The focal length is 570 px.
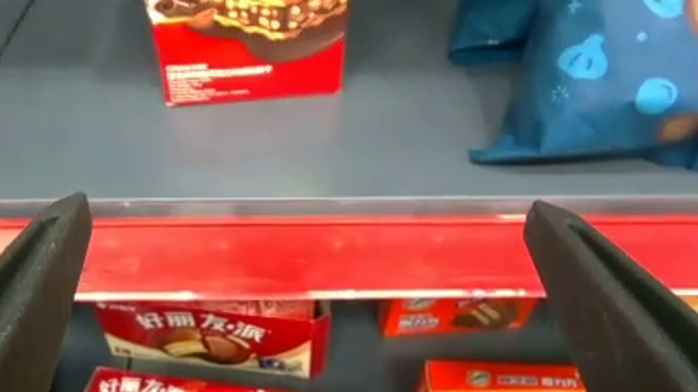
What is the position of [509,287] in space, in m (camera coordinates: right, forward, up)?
(0.075, 0.280, -0.044)

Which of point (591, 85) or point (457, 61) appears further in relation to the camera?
point (457, 61)

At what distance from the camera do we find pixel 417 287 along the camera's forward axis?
274mm

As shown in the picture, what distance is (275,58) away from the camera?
304 mm

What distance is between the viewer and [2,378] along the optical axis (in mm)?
73

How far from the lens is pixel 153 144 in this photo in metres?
0.284

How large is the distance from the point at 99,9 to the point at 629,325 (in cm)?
39.5

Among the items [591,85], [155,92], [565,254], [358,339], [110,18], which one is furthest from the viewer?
[358,339]

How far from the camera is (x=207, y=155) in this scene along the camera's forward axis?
0.281 metres

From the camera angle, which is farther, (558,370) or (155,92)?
(558,370)

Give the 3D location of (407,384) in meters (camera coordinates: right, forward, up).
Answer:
(0.065, 0.653, -0.217)

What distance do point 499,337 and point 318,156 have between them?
1.621ft

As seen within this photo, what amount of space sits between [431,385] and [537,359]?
0.189m

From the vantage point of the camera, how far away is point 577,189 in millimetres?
284

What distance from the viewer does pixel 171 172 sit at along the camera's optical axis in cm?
26.9

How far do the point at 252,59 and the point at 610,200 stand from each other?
189mm

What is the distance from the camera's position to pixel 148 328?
60.1 centimetres

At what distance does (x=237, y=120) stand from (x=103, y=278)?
0.359ft

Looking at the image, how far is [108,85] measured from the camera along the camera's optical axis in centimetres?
32.0

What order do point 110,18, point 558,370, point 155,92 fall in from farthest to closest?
1. point 558,370
2. point 110,18
3. point 155,92

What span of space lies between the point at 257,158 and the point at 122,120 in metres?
0.081

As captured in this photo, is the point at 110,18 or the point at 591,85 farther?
the point at 110,18

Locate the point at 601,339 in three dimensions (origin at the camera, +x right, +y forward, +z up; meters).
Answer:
(0.042, 0.099, -0.024)
